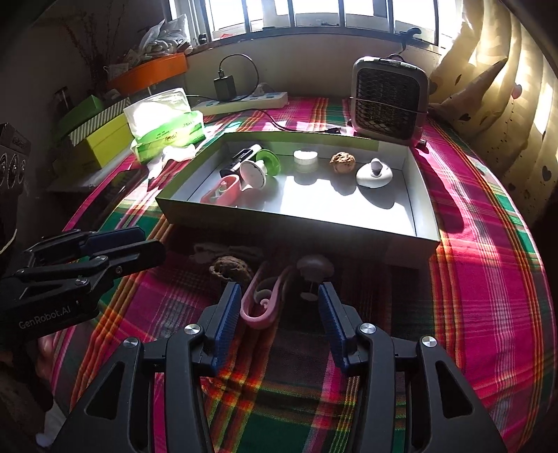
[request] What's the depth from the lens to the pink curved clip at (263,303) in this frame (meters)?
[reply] ~0.127 m
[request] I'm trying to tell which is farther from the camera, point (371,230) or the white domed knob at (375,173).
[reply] The white domed knob at (375,173)
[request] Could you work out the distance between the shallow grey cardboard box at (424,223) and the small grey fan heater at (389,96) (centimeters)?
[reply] ~19.8 cm
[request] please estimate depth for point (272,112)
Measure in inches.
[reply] ~16.1 in
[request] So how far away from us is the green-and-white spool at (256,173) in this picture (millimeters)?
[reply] ~206 mm
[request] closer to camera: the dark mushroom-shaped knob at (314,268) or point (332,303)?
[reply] Point (332,303)
